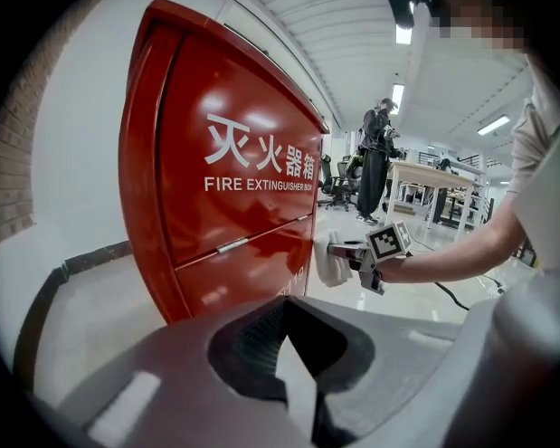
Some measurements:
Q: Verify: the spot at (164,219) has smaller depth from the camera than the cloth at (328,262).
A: Yes.
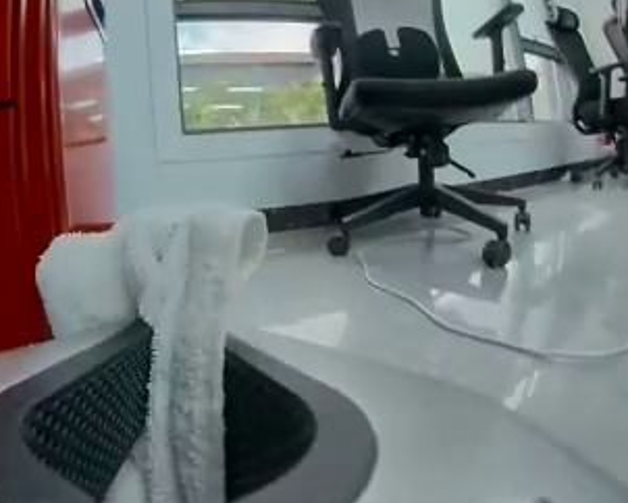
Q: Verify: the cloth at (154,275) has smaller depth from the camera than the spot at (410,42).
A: Yes.
